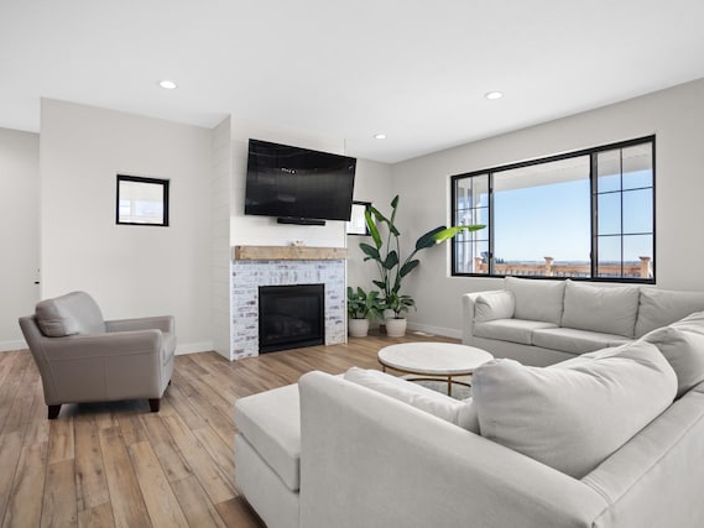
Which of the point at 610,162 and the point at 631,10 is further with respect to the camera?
the point at 610,162

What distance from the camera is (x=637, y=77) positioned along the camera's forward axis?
3258 mm

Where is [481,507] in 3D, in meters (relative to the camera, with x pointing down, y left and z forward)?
(0.47, -0.25, 0.75)

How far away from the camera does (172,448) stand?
2.31 m

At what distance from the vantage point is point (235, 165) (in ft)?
14.2

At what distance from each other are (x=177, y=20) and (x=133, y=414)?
2652 mm

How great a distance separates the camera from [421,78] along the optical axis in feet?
10.9

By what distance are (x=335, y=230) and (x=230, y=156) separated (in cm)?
159

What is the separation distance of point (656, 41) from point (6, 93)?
535 centimetres

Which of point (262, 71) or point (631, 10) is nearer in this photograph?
point (631, 10)

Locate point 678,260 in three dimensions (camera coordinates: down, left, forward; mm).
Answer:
(-31, -2861, 3420)

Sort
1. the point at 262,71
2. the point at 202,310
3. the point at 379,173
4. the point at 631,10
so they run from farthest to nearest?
the point at 379,173
the point at 202,310
the point at 262,71
the point at 631,10

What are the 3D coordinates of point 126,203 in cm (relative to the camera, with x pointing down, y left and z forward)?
(-65, 242, 429)

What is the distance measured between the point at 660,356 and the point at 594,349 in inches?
89.0

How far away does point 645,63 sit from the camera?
303cm

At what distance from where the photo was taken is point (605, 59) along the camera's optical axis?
2.97 metres

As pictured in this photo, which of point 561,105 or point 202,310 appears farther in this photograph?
point 202,310

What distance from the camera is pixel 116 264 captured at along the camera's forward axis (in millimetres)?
4169

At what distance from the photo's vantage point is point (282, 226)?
4.73 m

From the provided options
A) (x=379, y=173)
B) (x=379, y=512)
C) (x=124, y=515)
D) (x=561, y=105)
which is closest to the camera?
(x=379, y=512)

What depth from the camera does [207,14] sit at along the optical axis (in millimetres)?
2451

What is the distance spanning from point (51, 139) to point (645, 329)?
18.1 ft

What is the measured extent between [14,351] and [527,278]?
19.6ft
